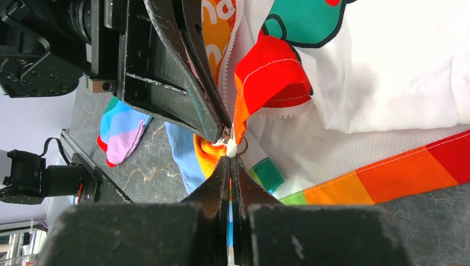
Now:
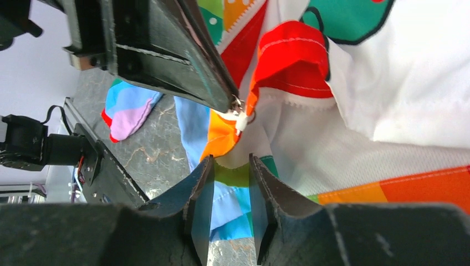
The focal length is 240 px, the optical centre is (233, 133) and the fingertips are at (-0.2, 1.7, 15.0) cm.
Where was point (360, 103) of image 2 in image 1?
[331, 102]
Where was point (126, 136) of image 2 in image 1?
[122, 159]
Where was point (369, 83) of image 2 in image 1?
[335, 81]
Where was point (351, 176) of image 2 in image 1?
[331, 169]
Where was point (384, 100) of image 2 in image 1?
[350, 94]
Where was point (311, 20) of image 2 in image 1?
[274, 26]
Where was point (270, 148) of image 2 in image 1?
[264, 152]
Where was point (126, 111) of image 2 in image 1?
[120, 134]
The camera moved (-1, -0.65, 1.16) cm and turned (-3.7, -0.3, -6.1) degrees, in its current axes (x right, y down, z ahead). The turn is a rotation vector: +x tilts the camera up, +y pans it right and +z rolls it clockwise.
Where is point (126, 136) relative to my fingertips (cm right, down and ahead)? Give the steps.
In image 1: (122, 159)
Lens distortion: small
Corrected for the turn = (122, 159) rotated by (3.7, 0.3, 6.1) degrees = (123, 132)
Disparity in y = 132 - 136 = -4 px, too small to triangulate
Depth ≈ 36.2 cm
Right of the camera ≈ -16.3 cm
Down from the camera ≈ 0.3 cm
Offset = (right, down, depth) - fingertips = (-16.3, 0.3, 36.2) - (-0.2, 1.7, 15.0) = (-16.1, -1.4, 21.2) cm
If I closed now, would that point be between the fingertips? no
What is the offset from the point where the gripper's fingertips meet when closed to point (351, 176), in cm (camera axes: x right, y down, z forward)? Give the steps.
In image 1: (331, 169)
Lens distortion: small
Corrected for the turn = (331, 169) rotated by (3.7, 0.3, 6.1) degrees = (328, 164)
Disparity in x = 328 - 351 = -23 px
Pixels from centre = 328 - 233 = 95 px
Depth = (focal length * move right - pixels from centre * move ahead) / disparity = (240 * (-1) - 95 * 1.16) / (-23) = (-240 - 110.2) / (-23) = -350.2 / (-23) = 15.2 cm
Right of the camera = (x - centre x) * depth / focal length = (351 - 233) * 15.2 / 240 = 7.5 cm
Down from the camera = (y - centre y) * depth / focal length = (176 - 133) * 15.2 / 240 = 2.7 cm
Offset = (right, down, depth) - fingertips = (7.5, 2.7, 15.2) - (-0.2, 1.7, 15.0) = (7.7, 1.0, 0.2) cm
If I closed now, would that point be between the fingertips? no
